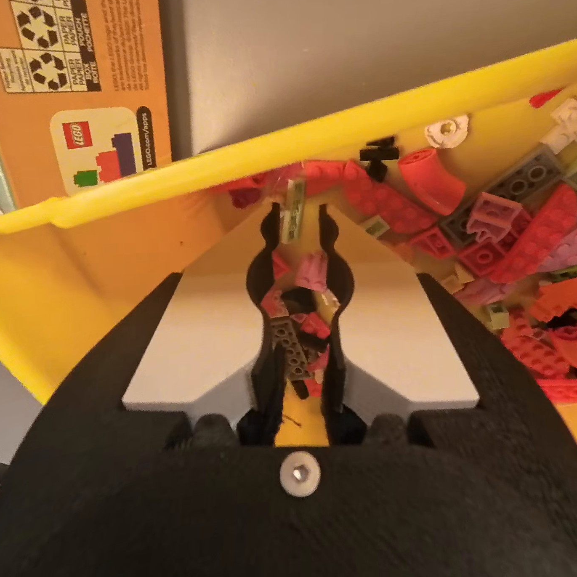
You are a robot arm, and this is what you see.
The camera sees the spot at (x=296, y=424) at a depth of 22 centimetres.
Looking through the camera, the spot at (x=424, y=344) is about 8 centimetres away.
The depth of the spot at (x=12, y=109) is 9 centimetres.
Of the spot at (x=171, y=365) and the spot at (x=291, y=217), the more distant from the viewpoint is the spot at (x=291, y=217).
The spot at (x=251, y=96) lies at roughly 13 centimetres from the camera.
The camera is separated from the spot at (x=230, y=343) by 8 centimetres.
